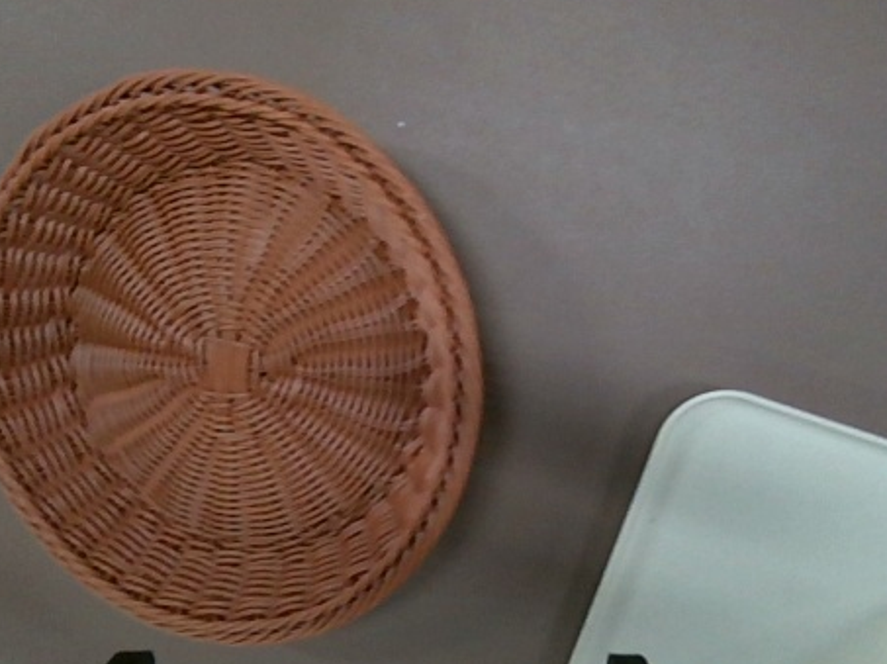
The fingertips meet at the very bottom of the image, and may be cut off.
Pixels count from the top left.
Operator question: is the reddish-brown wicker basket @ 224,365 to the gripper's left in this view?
yes
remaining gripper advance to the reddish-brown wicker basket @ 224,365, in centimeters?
27.5
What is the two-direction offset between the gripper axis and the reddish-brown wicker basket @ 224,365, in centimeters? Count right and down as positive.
(-11.0, -3.8)
